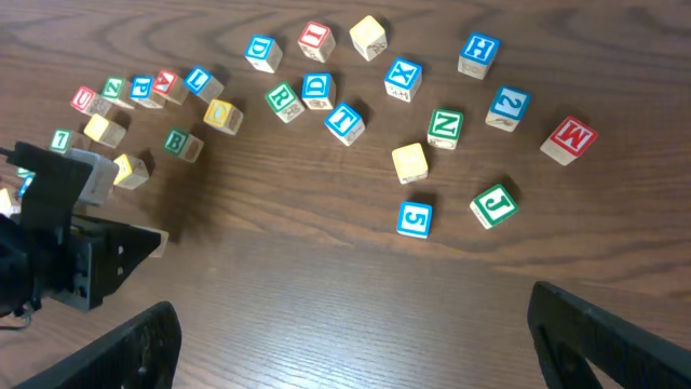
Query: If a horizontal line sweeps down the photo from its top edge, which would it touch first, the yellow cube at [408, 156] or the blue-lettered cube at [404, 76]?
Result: the blue-lettered cube
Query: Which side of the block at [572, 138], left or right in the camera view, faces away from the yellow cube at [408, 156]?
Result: right
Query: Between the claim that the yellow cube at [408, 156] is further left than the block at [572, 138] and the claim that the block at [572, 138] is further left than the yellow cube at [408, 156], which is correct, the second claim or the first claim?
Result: the first claim
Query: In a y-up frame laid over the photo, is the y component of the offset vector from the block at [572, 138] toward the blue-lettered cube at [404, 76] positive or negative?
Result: positive
